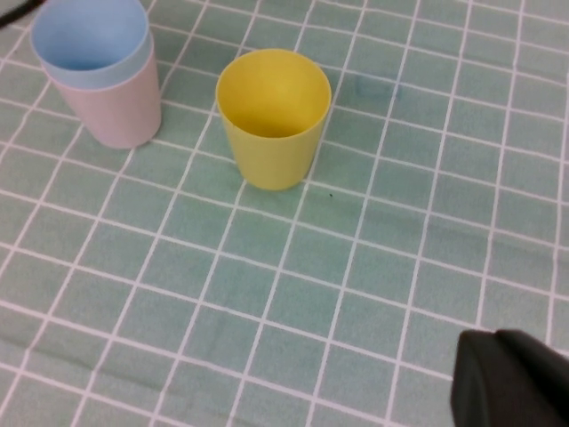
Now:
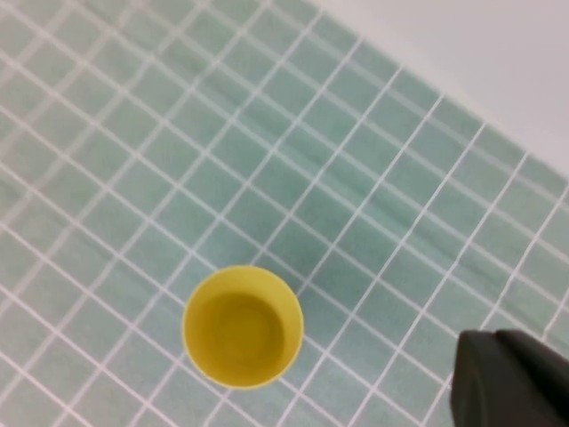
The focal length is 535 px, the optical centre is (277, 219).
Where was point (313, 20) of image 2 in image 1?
out of view
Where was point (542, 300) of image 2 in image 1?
[392, 31]
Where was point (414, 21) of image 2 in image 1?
out of view
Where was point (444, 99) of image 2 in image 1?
out of view
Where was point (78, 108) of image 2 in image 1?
out of view
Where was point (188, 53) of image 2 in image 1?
out of view
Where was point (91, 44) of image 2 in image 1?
out of view
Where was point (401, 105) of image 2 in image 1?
out of view
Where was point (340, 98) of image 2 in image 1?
out of view
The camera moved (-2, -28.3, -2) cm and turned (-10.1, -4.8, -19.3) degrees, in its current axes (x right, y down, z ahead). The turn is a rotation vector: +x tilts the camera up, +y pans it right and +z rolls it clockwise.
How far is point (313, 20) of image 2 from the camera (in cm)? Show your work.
In image 1: out of view, so can't triangulate
Depth by eye: about 53.7 cm
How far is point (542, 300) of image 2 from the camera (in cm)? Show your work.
In image 1: (392, 31)
Lens distortion: small
Corrected for the turn = (392, 31) rotated by (10.1, 4.8, 19.3) degrees = (529, -25)
Shift in y = -25 - 300 = -325 px
Pixels from centre = -25 - 219 = -244 px
Depth = (focal length * move down - pixels from centre * move ahead) / shift = (535 * (-28.3) - (-244) * (-2)) / (-325) = (-15140.5 - 488) / (-325) = -15628.5 / (-325) = 48.1 cm
